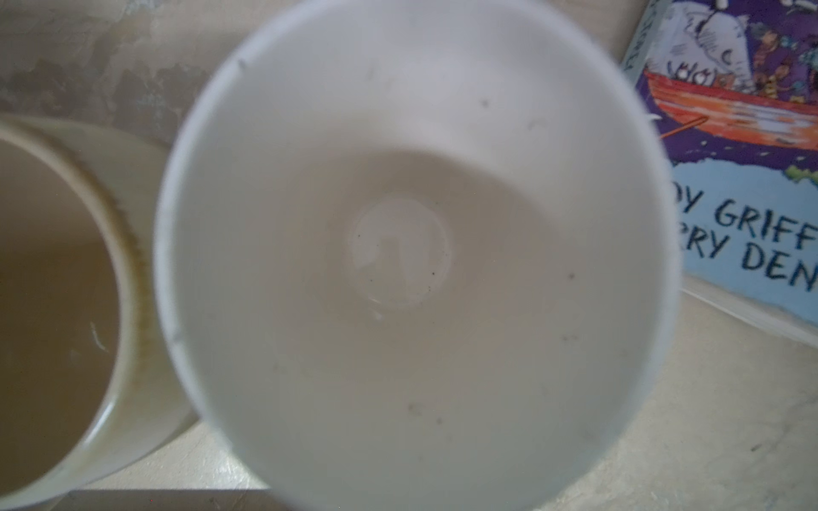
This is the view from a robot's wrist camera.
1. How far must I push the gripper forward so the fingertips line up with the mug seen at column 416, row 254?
The approach-axis offset between the TCP and the mug seen at column 416, row 254 is 63mm.
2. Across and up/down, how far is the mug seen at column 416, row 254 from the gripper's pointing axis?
Aligning the claw with the mug seen at column 416, row 254 in the gripper's own frame takes 7mm right and 23mm up.
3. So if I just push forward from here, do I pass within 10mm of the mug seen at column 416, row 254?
no
